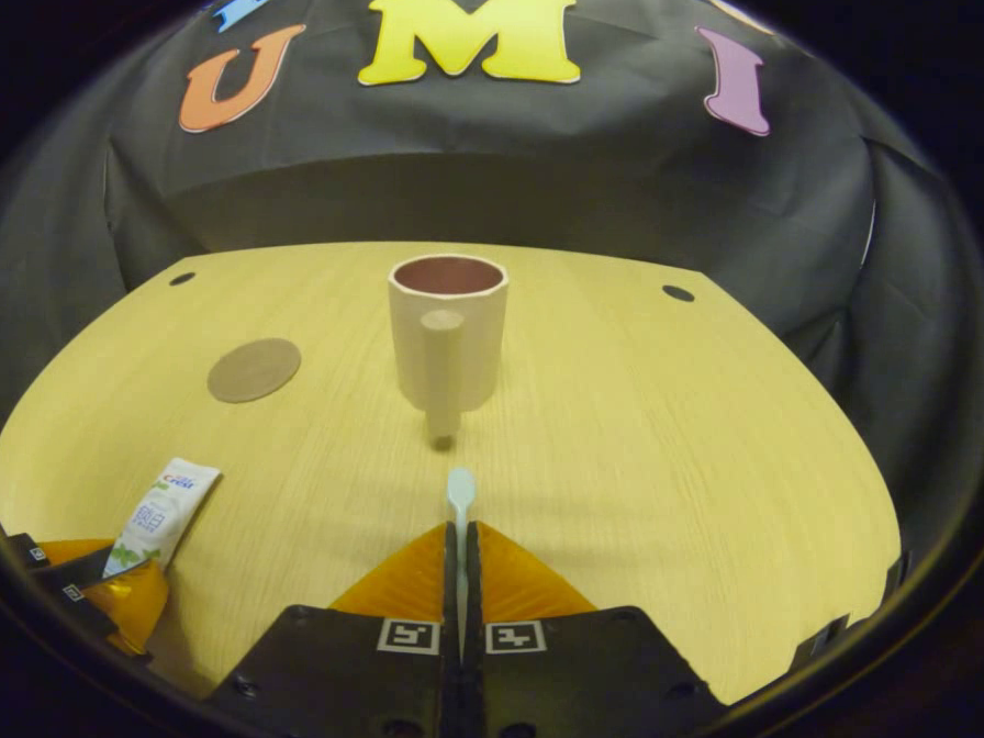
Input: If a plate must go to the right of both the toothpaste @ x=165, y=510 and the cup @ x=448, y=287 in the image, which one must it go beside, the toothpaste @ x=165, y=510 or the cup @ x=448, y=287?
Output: the cup
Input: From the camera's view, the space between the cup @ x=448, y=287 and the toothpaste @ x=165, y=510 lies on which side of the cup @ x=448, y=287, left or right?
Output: left
